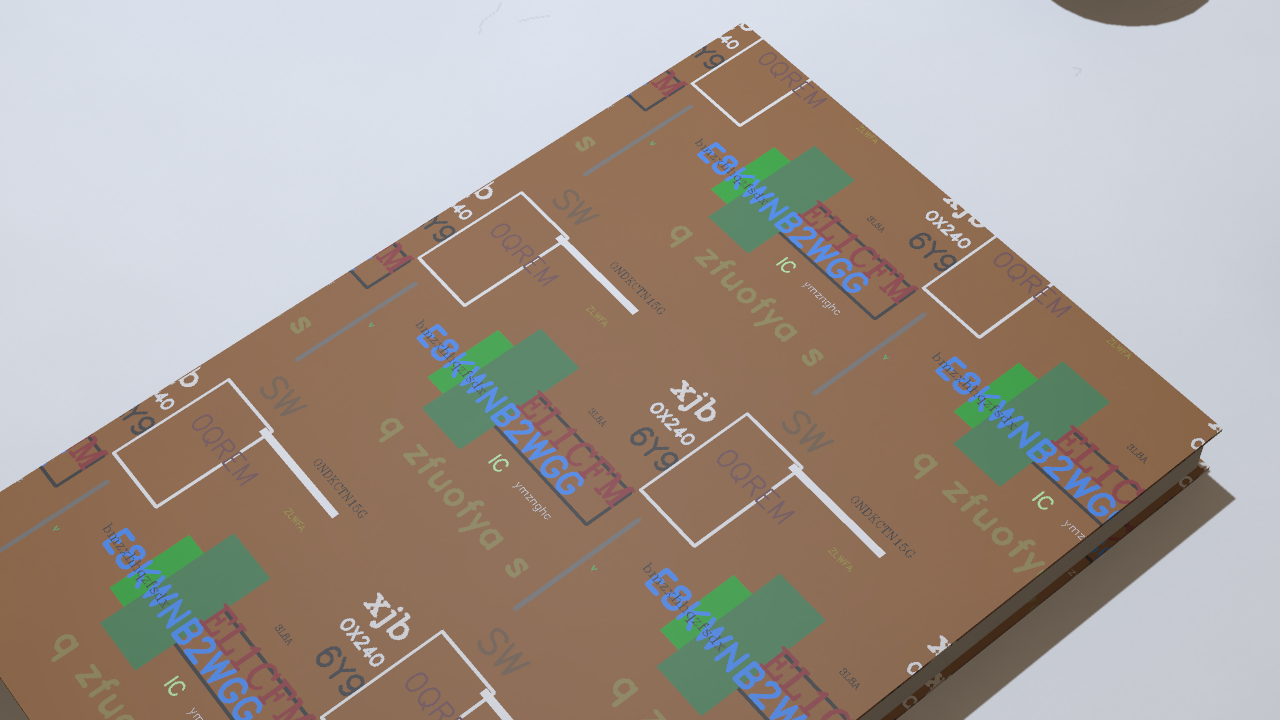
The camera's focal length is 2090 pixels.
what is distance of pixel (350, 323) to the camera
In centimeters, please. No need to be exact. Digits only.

41

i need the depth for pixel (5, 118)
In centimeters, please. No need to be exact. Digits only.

47

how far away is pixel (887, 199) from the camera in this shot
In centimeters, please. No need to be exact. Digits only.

42

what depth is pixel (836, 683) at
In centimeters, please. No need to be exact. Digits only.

36

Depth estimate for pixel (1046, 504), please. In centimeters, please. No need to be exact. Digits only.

38

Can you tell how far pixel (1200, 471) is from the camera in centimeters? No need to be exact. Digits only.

40

